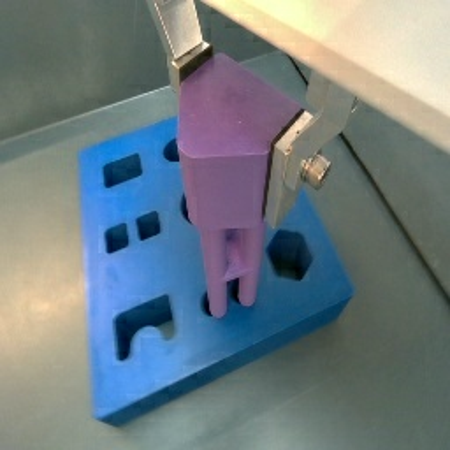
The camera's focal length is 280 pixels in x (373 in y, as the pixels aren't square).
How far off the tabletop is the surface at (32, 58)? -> 7.3 cm
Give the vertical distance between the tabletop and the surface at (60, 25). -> 9.4 cm
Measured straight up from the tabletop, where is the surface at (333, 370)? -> 0.0 cm
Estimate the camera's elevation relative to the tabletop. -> 27.8 cm
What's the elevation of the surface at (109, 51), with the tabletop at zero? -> 5.7 cm
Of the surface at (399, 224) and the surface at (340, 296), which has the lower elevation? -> the surface at (399, 224)
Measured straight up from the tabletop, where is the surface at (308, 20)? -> 23.9 cm
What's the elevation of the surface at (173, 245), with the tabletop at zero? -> 5.0 cm
